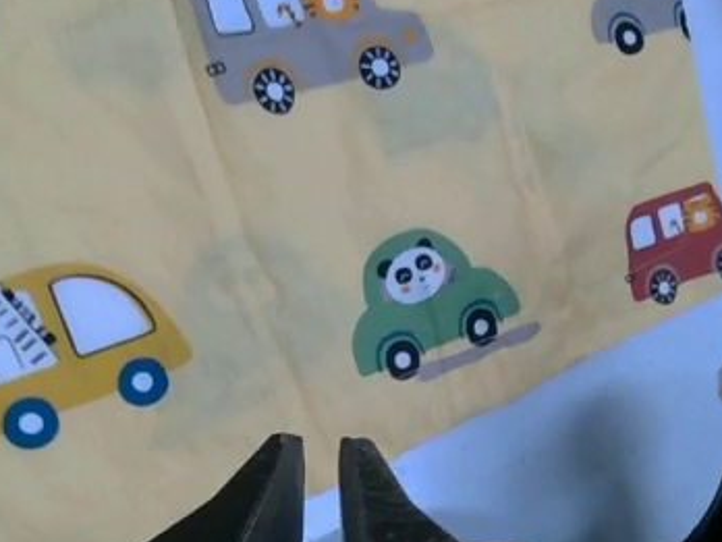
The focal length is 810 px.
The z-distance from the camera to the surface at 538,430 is 389 millimetres.
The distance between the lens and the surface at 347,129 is 346 millimetres.
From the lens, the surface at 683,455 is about 438 millimetres away.
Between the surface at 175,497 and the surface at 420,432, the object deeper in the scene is the surface at 420,432.
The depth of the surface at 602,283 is 413 millimetres.
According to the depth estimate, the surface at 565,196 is 403 millimetres from the camera.
